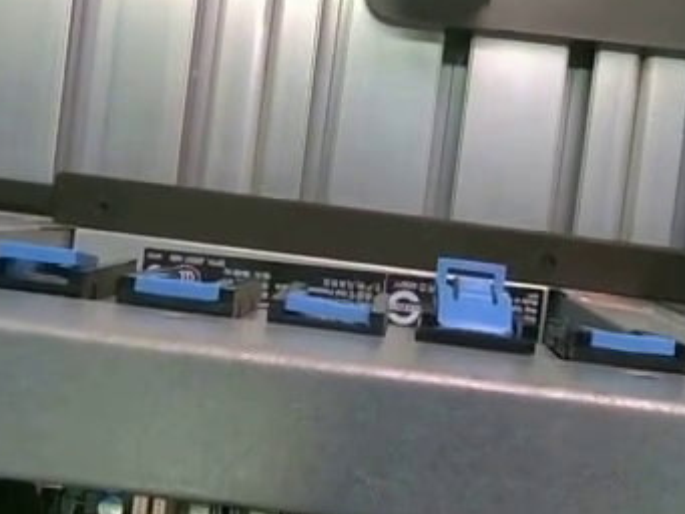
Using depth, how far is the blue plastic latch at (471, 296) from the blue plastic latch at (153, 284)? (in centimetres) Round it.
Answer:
about 4 cm
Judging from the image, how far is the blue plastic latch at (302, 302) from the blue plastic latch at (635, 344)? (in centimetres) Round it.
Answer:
about 4 cm
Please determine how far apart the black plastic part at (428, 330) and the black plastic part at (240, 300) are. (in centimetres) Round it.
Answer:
about 3 cm
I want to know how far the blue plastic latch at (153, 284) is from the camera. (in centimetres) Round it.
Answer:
about 10 cm
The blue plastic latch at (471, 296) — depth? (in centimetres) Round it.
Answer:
about 12 cm
